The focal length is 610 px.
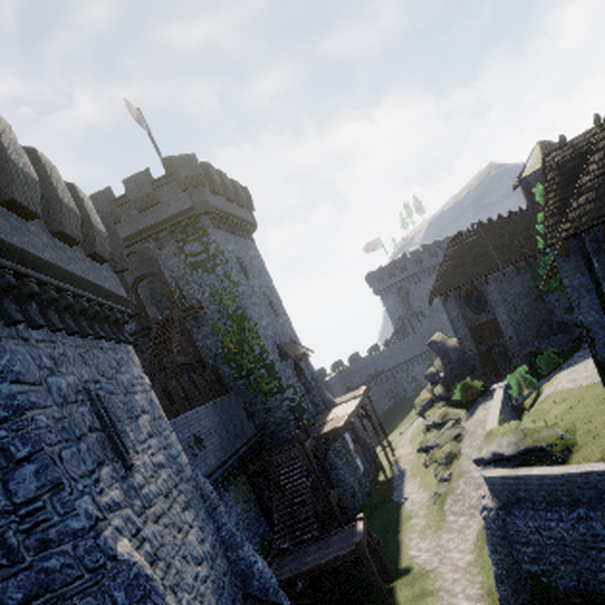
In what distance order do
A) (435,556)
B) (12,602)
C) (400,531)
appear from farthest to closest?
(400,531)
(435,556)
(12,602)

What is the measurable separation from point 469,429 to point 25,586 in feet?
101

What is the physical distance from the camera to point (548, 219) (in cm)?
2250

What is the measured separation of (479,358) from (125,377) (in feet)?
98.5

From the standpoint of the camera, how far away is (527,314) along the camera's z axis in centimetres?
3941

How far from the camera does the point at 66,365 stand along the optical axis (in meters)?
12.9

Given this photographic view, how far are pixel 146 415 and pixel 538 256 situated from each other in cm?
3262

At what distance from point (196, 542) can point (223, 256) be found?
2392 cm

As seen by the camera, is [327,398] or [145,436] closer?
[145,436]

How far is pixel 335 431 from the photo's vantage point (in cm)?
3275

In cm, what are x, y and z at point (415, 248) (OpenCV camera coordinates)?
(1509, -664, 8056)

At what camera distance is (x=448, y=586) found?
21848 mm

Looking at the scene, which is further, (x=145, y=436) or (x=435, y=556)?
(x=435, y=556)

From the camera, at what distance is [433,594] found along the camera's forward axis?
21888 mm

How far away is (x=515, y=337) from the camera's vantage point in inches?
1543

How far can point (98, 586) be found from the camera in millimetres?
9859

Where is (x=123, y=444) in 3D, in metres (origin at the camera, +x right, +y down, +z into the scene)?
(-3.66, 3.08, 13.47)

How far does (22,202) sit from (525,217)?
125ft

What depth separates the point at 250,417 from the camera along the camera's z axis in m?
35.4

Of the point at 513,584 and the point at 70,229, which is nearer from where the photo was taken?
the point at 70,229

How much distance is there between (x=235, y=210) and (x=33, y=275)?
1251 inches

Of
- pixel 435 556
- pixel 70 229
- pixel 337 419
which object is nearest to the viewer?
pixel 70 229

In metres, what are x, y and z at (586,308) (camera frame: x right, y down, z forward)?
(10.62, 0.18, 21.77)
